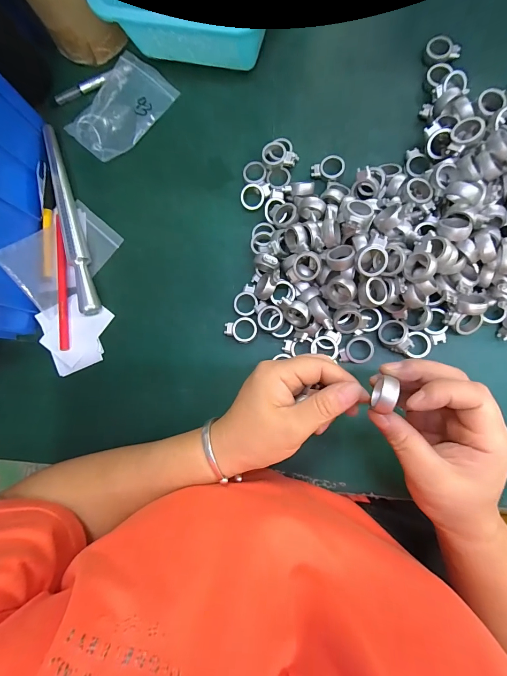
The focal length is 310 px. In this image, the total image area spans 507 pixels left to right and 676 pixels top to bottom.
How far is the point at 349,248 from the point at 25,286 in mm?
331

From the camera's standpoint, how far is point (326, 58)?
35.1 cm

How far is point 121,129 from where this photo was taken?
359 millimetres

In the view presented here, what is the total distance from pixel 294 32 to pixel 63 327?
1.400 ft

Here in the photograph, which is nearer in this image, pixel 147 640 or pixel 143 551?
pixel 147 640

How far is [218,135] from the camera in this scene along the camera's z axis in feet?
1.170

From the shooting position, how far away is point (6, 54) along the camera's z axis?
1.128ft

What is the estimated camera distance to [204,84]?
1.183 feet

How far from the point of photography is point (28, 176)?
35.6 cm

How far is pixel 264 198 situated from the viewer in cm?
32.8

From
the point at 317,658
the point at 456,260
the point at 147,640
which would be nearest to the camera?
the point at 147,640

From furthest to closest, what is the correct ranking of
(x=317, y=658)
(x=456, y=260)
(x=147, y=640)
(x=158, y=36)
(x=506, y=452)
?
(x=158, y=36) > (x=456, y=260) > (x=506, y=452) > (x=317, y=658) > (x=147, y=640)

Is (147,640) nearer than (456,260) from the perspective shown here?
Yes

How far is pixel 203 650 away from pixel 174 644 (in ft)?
0.044

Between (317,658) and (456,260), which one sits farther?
(456,260)

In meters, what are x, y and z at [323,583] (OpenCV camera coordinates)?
(0.041, 0.142, 0.180)

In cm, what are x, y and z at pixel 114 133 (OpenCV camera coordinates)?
(-16.0, -23.6, 35.9)

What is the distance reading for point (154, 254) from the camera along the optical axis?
350 mm

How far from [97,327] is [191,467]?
0.206 m

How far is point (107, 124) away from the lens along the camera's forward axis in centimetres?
35.9

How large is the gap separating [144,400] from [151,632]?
222 millimetres

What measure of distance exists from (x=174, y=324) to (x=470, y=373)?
30.5 cm

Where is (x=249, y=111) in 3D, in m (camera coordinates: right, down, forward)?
(-0.005, -0.259, 0.356)
